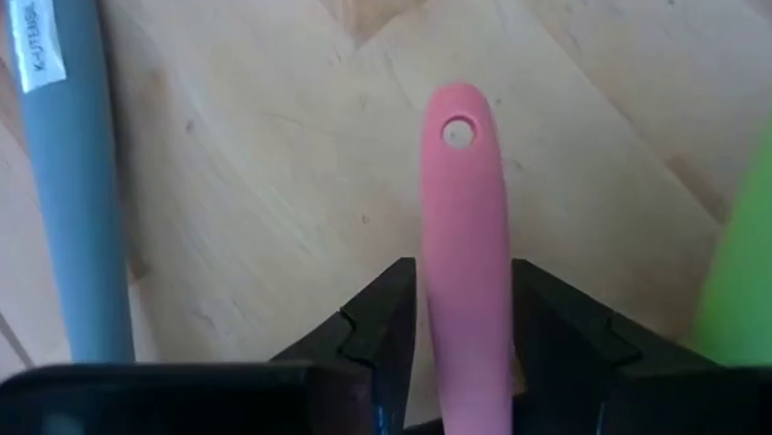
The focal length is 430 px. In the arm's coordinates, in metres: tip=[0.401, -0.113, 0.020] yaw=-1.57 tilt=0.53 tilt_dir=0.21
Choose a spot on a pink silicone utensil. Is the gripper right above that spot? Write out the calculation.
Pink silicone utensil: pixel (460, 224)
Where the gripper would land: (464, 276)
Error right in the picture ≈ 0.000 m
Error up in the picture ≈ 0.011 m
Picture right, in the arm's axes = (cos(yaw), sin(yaw)) = (cos(-1.57), sin(-1.57)) = (0.001, -1.000)
Picture up, in the arm's axes = (-sin(yaw), cos(yaw)) = (1.000, 0.001)
Move = error right × picture right + error up × picture up = 0.000 × (0.001, -1.000) + 0.011 × (1.000, 0.001) = (0.011, 0.000) m
Goal = tip + move = (0.401, -0.113) + (0.011, 0.000) = (0.412, -0.113) m
Distance to move = √(0.011² + 0.000²) = 0.011 m
Lined up (within 0.02 m)? 0.011 < 0.02, so yes
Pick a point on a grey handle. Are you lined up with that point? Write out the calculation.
Grey handle: pixel (66, 158)
Where the gripper would land: (464, 276)
Error right in the picture ≈ -0.104 m
Error up in the picture ≈ 0.031 m
Picture right, in the arm's axes = (cos(yaw), sin(yaw)) = (cos(-1.57), sin(-1.57)) = (0.001, -1.000)
Picture up, in the arm's axes = (-sin(yaw), cos(yaw)) = (1.000, 0.001)
Move = error right × picture right + error up × picture up = -0.104 × (0.001, -1.000) + 0.031 × (1.000, 0.001) = (0.031, 0.104) m
Goal = tip + move = (0.401, -0.113) + (0.031, 0.104) = (0.432, -0.009) m
Distance to move = √(0.031² + 0.104²) = 0.109 m
Lined up (within 0.02 m)? 0.109 ≥ 0.02, so no
